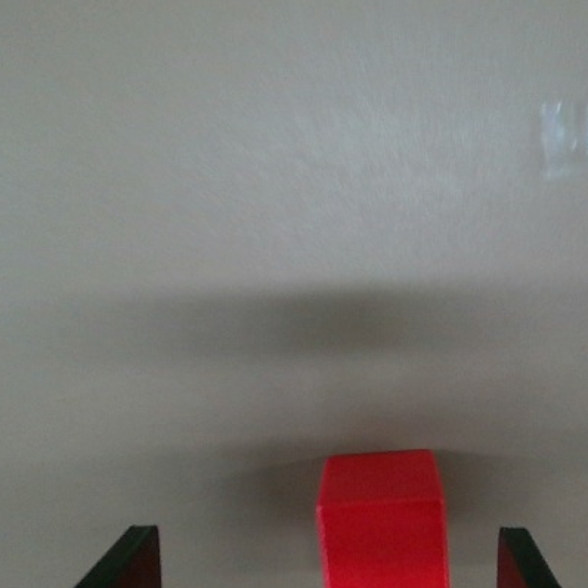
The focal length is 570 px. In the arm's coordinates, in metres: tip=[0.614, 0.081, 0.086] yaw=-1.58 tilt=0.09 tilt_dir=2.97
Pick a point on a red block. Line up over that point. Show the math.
Red block: pixel (380, 508)
Where the gripper would land: (346, 424)
Gap right in the image ≈ 0.015 m
Gap up in the image ≈ -0.017 m
Image right, in the arm's axes = (cos(yaw), sin(yaw)) = (cos(-1.58), sin(-1.58)) = (-0.009, -1.000)
Image up, in the arm's axes = (-sin(yaw), cos(yaw)) = (1.000, -0.009)
Move = gap right × image right + gap up × image up = 0.015 × (-0.009, -1.000) + (-0.017) × (1.000, -0.009) = (-0.017, -0.015) m
Goal = tip + move = (0.614, 0.081) + (-0.017, -0.015) = (0.597, 0.066) m
Length of the move = √((-0.017)² + (-0.015)²) = 0.023 m
Lined up already (within 0.02 m)? 0.023 ≥ 0.02, so no
